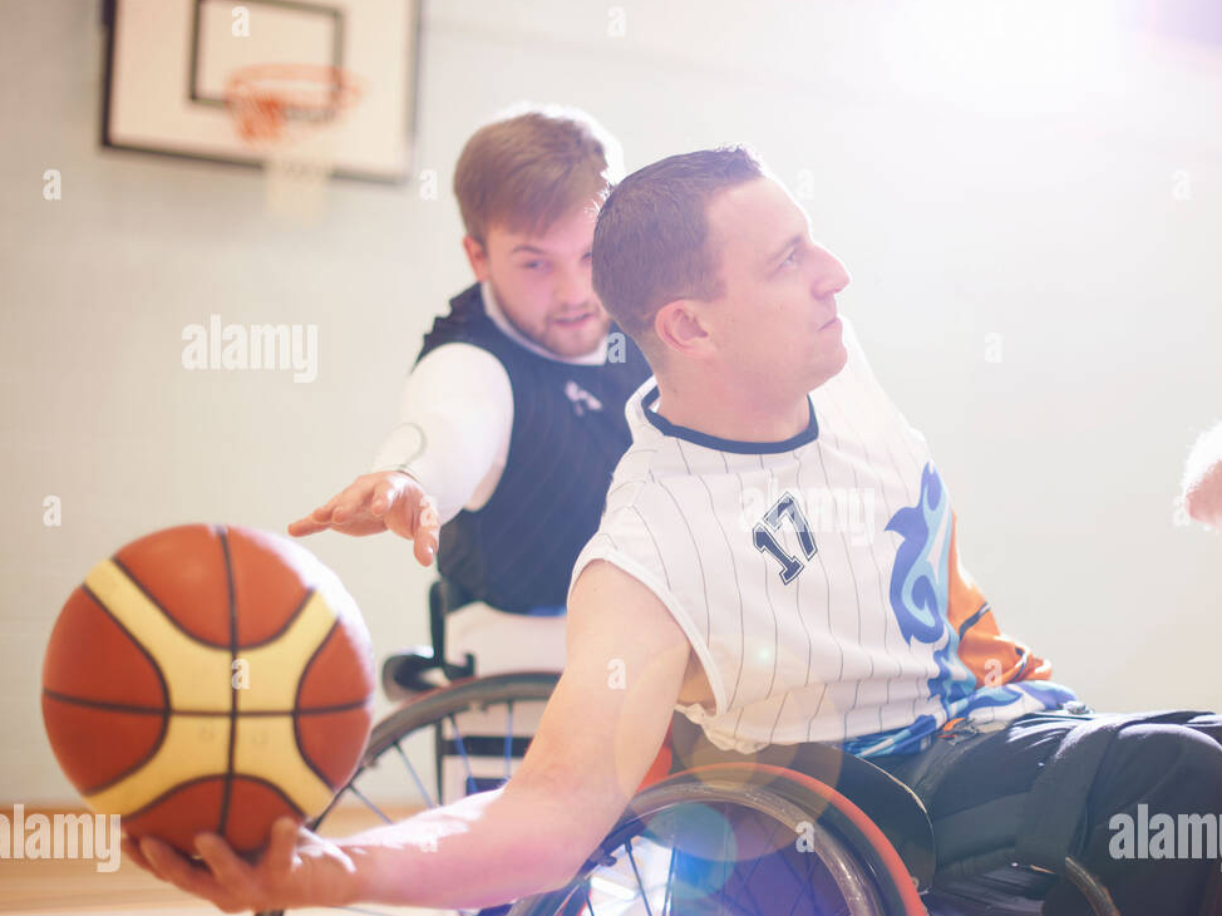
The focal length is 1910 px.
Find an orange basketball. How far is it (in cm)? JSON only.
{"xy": [208, 685], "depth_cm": 159.7}
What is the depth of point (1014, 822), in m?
1.810
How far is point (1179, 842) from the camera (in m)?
1.748
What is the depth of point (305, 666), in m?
1.614
